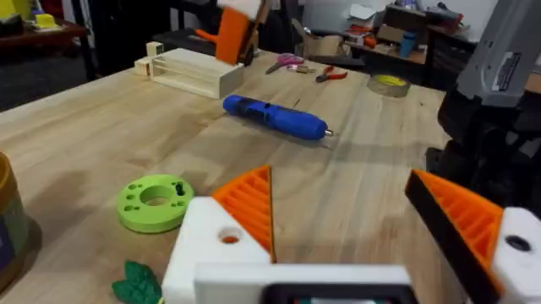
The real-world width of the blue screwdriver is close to 41 mm.
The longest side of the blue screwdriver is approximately 219 mm.
